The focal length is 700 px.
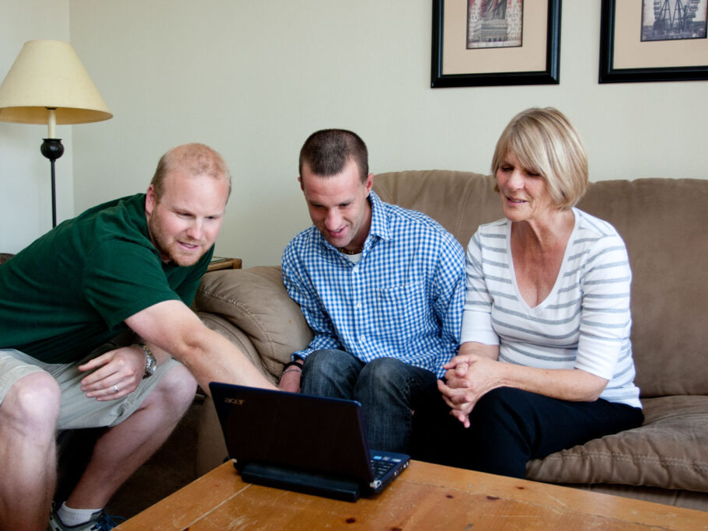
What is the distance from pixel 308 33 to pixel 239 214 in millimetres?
767

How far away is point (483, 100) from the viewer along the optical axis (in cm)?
244

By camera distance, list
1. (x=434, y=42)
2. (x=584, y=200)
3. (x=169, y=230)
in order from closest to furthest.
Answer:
(x=169, y=230) → (x=584, y=200) → (x=434, y=42)

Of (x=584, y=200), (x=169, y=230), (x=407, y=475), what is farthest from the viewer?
(x=584, y=200)

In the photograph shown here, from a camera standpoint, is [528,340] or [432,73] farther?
[432,73]

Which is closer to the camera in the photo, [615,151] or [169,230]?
[169,230]

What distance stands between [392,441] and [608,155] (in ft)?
4.11

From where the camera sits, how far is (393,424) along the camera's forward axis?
5.44 ft

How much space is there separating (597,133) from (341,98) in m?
0.93

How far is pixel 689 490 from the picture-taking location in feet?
4.73

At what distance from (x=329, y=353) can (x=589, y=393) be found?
2.14 feet

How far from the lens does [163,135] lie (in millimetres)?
3004

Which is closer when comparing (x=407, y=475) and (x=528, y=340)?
(x=407, y=475)

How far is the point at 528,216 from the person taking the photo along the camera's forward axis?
1.61 m

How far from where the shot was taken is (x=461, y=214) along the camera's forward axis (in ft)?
7.05

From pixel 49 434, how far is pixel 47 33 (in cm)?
217

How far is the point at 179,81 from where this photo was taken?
295cm

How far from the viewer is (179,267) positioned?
68.3 inches

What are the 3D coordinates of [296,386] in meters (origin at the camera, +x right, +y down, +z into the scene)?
(-0.15, 0.31, 1.83)

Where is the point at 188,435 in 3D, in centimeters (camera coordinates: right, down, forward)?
(-60, 62, 255)

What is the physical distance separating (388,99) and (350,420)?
1.74 metres

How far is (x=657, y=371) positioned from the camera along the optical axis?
187 cm

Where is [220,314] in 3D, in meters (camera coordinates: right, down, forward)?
(-0.37, 0.14, 1.94)
